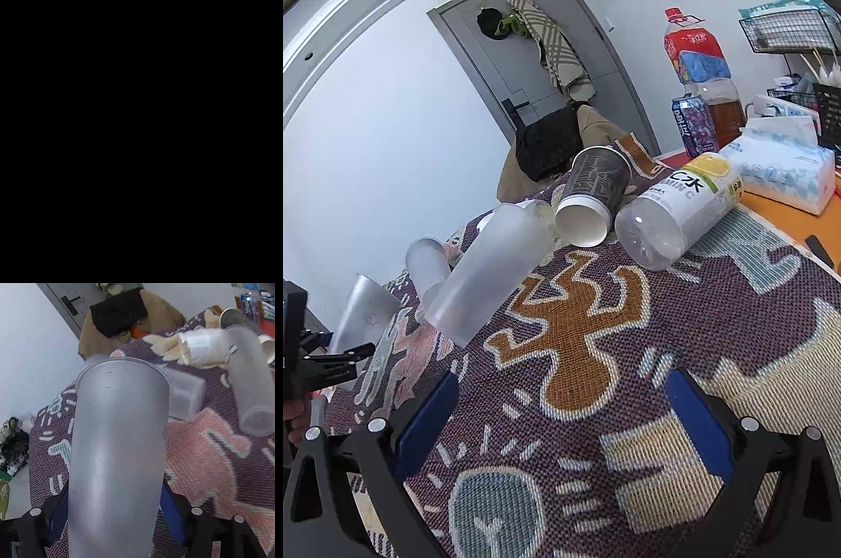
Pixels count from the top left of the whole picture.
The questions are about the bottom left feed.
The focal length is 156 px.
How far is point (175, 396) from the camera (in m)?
0.168
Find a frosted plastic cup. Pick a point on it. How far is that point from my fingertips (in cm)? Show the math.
Where the fingertips would meet: at (115, 482), depth ≈ 13.1 cm
Frosted plastic cup: at (117, 462), depth ≈ 8.6 cm
Ahead = object depth - fingertip depth = 8.6 - 13.1 = -4.5 cm
Right of the fingertips ≈ 0.2 cm
Down from the fingertips ≈ -2.3 cm
Distance = sqrt(ahead^2 + right^2 + down^2) = sqrt((-4.5)^2 + 0.2^2 + (-2.3)^2) = 5.1 cm
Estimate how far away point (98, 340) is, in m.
0.712
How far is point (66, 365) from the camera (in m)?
1.351
